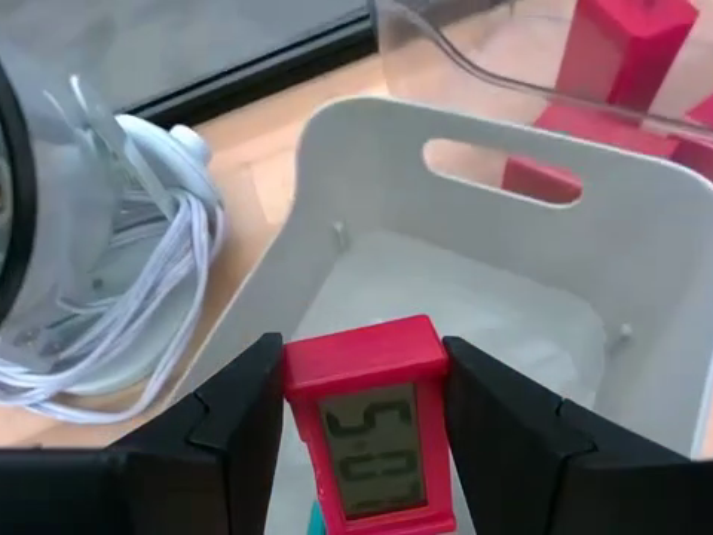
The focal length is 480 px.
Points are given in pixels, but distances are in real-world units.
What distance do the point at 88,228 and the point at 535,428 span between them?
0.184 metres

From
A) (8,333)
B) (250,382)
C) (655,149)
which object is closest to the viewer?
(250,382)

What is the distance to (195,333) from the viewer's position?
0.229 metres

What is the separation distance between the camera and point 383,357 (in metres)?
0.096

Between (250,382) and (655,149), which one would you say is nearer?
(250,382)

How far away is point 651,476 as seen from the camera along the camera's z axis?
0.047 meters

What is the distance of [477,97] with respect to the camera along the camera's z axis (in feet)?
0.925

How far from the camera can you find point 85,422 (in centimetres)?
20.9

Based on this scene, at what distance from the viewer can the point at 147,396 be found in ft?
0.688

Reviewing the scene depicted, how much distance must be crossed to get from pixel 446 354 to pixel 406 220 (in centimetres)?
13.7

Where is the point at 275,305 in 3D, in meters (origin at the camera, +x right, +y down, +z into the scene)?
(-0.035, 0.016, 0.205)

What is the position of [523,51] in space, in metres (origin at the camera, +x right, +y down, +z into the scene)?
(0.099, -0.129, 0.295)

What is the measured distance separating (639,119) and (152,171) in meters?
0.216

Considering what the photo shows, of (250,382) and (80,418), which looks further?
(80,418)

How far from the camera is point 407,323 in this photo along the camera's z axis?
0.343 ft

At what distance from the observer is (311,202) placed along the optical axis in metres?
0.211

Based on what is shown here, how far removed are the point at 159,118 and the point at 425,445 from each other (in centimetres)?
26.5
